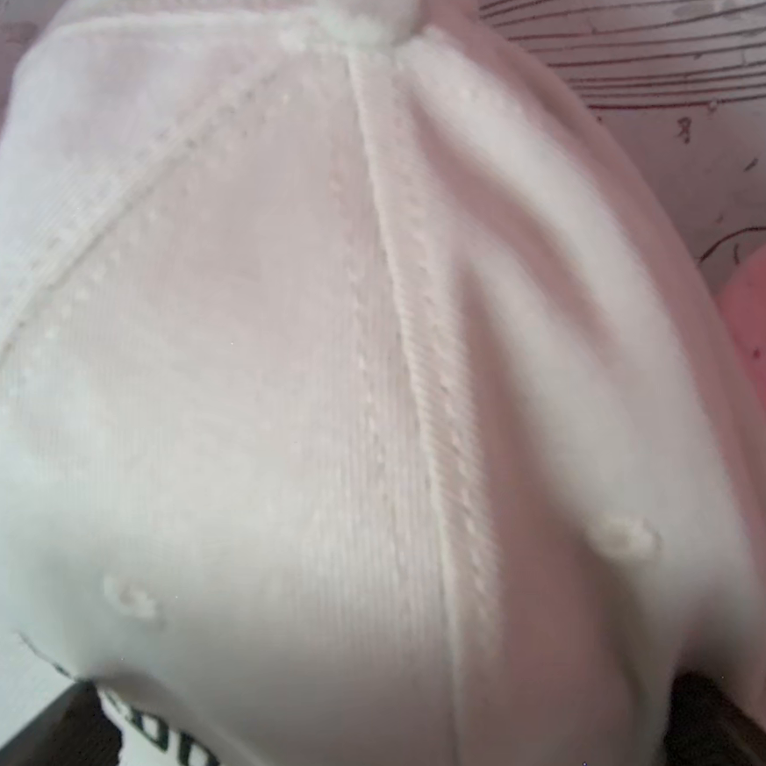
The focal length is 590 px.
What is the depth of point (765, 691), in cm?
8.4
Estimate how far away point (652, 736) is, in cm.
8.3
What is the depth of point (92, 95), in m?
0.073
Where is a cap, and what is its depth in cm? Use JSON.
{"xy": [373, 487], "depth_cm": 6.6}
